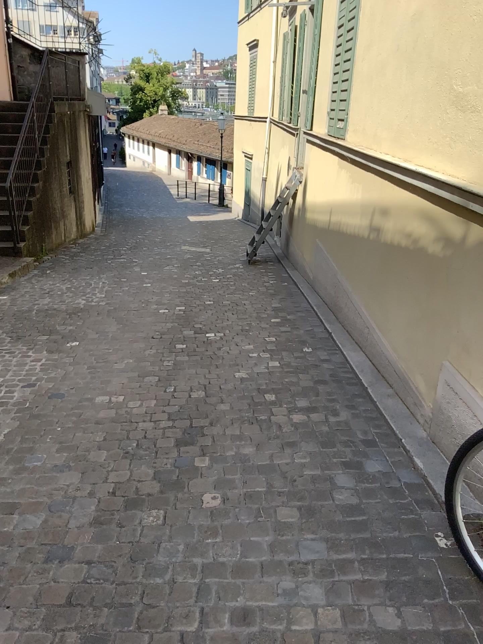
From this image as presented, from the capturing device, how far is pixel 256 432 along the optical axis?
9.67 feet

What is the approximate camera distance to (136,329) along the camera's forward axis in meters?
4.84

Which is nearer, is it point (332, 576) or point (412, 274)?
point (332, 576)

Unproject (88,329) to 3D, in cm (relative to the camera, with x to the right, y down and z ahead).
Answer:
(-139, 8, 483)

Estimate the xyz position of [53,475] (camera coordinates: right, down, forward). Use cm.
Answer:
(-90, 74, 256)

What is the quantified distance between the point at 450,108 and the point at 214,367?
2.26 meters

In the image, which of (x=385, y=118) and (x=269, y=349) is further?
(x=269, y=349)

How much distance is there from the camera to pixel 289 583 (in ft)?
6.17

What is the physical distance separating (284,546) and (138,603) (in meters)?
0.58

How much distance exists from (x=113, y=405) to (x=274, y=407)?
99cm

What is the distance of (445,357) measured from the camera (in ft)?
8.75

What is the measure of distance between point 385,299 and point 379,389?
2.05ft

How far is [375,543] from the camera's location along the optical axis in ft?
6.77

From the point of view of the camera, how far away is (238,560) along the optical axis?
199cm

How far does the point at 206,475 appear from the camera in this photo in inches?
99.5

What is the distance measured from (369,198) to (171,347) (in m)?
1.94

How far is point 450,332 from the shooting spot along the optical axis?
2.64 metres

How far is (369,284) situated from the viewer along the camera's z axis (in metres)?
4.03

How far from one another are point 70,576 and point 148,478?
0.64m

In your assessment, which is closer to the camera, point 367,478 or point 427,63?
point 367,478

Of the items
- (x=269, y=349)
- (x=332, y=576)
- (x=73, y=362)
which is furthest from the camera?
(x=269, y=349)

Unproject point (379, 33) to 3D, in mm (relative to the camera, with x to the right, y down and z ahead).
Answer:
(942, -1971, 3684)

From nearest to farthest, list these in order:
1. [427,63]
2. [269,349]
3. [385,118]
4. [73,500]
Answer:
1. [73,500]
2. [427,63]
3. [385,118]
4. [269,349]
